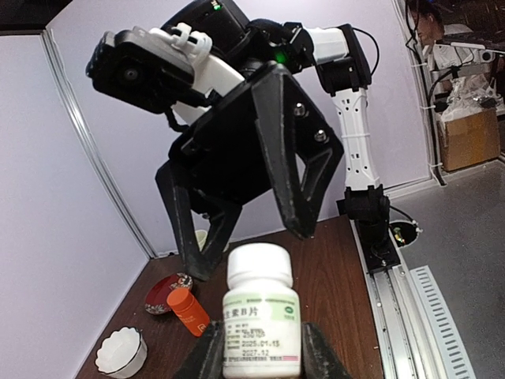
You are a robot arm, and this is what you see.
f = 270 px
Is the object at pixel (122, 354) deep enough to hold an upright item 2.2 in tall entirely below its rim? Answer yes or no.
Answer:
No
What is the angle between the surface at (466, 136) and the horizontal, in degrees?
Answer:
89°
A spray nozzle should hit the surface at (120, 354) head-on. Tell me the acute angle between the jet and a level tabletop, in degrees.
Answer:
79°
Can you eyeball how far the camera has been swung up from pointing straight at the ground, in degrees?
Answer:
70°
